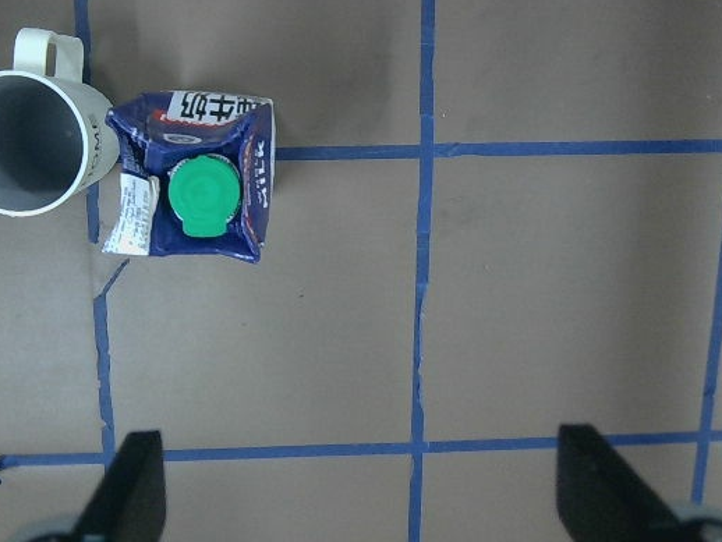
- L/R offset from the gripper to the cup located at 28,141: 212 mm left
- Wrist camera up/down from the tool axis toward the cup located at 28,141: up
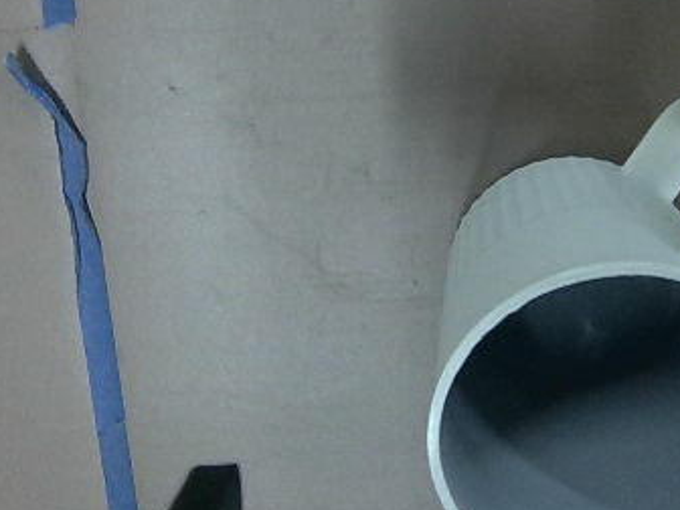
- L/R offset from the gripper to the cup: 32 mm right
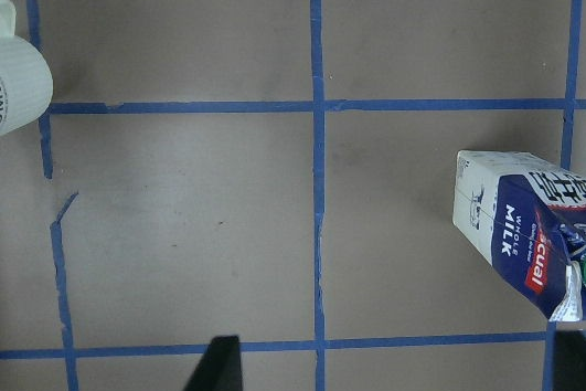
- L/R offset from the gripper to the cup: 265 mm left
